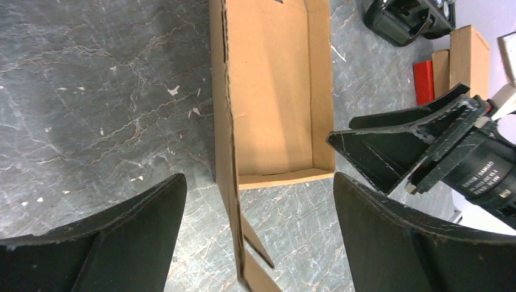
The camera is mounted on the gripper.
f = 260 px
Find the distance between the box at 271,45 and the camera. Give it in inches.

About 11.2 inches

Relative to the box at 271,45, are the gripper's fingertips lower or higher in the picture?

Lower

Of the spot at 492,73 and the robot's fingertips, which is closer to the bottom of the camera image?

The robot's fingertips

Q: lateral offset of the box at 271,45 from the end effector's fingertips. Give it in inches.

Right: 0.5 inches

